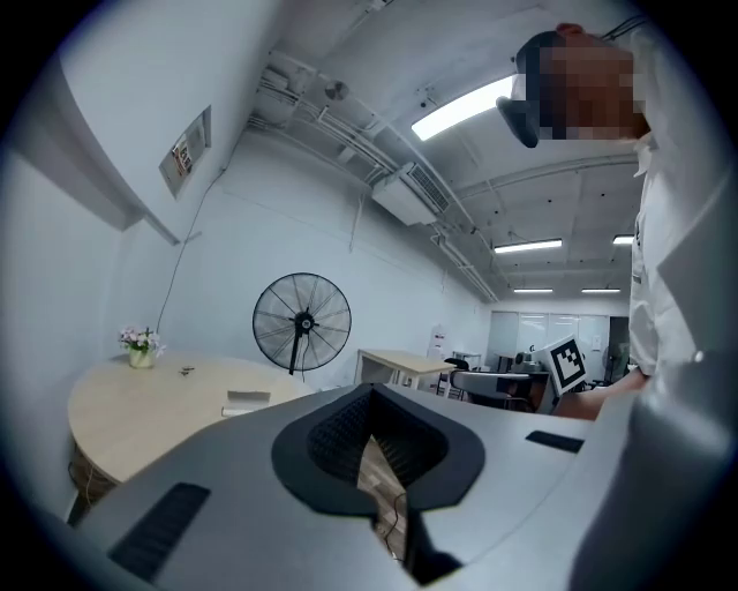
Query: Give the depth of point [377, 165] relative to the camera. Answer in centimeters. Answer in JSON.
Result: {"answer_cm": 206.7}
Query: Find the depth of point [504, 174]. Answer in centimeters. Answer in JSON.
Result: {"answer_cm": 192.5}
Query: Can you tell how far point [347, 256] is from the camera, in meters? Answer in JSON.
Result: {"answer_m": 2.368}
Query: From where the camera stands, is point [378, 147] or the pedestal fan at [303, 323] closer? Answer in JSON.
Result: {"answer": "pedestal fan at [303, 323]"}
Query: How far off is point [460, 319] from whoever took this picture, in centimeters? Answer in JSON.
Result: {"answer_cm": 478.5}
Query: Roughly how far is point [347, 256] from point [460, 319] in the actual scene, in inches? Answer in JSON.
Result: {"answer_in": 158.5}
